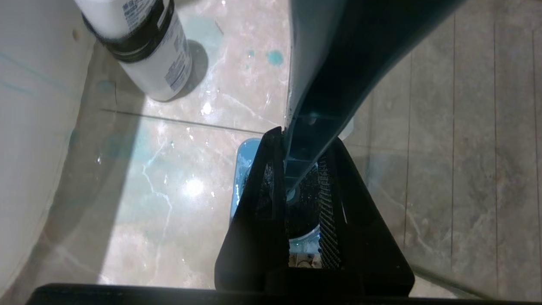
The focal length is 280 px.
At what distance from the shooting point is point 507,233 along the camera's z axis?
0.448 metres

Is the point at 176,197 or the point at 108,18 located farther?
the point at 176,197

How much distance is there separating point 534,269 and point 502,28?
42.3 cm

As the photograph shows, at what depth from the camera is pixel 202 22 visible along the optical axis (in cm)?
42.8

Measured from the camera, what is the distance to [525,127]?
1.586ft

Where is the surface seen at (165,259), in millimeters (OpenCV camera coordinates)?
(-143, 145, 379)

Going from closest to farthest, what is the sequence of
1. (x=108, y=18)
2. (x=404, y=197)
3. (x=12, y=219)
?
1. (x=108, y=18)
2. (x=12, y=219)
3. (x=404, y=197)

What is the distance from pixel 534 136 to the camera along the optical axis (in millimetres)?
483

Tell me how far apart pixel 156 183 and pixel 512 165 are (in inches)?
22.74

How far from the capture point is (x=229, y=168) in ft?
1.331

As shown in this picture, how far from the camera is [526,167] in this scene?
0.472m

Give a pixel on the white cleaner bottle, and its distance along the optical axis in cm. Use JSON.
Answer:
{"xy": [147, 48], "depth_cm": 27.9}

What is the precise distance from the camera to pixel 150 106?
403 millimetres

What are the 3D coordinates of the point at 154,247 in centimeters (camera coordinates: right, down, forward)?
(-15.7, 12.8, 37.9)

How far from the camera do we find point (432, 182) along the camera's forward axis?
0.444 metres

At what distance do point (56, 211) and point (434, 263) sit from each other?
546mm

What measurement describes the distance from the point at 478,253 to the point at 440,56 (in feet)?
1.088

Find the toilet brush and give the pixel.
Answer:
(341, 48)

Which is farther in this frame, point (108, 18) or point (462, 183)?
point (462, 183)
